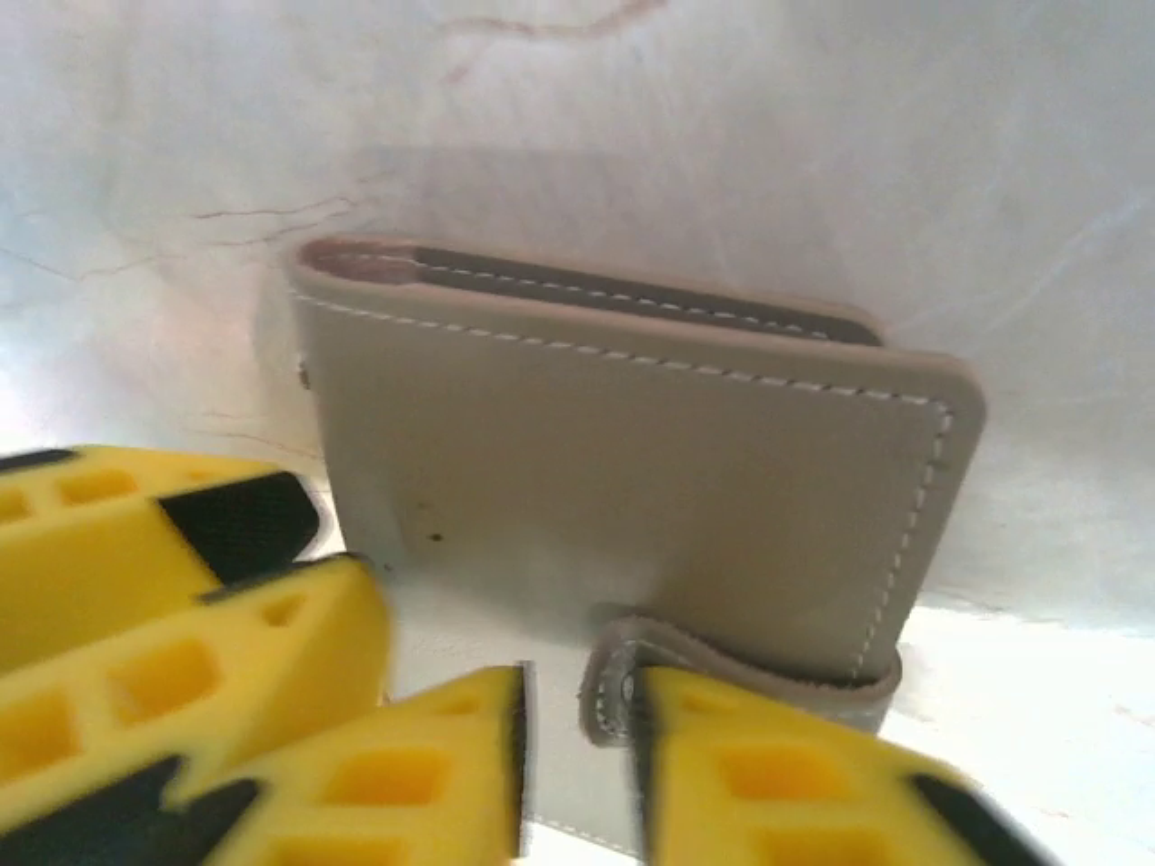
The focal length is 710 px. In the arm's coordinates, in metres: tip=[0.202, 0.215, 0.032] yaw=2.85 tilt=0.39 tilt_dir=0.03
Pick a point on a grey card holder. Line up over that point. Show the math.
Grey card holder: at (600, 473)
Going straight down, the gripper lands at: (592, 676)
Gap right in the picture ≈ -0.001 m
Gap up in the picture ≈ 0.031 m
Picture right, in the arm's axes = (cos(yaw), sin(yaw)) = (cos(2.85), sin(2.85)) = (-0.958, 0.287)
Picture up, in the arm's axes = (-sin(yaw), cos(yaw)) = (-0.287, -0.958)
Move = gap right · picture right + gap up · picture up = -0.001 · (-0.958, 0.287) + 0.031 · (-0.287, -0.958) = (-0.008, -0.030) m
Goal = tip + move = (0.202, 0.215) + (-0.008, -0.030) = (0.194, 0.185) m
Length of the move = √((-0.008)² + (-0.030)²) = 0.031 m
Lined up already (within 0.02 m)? 0.031 ≥ 0.02, so no
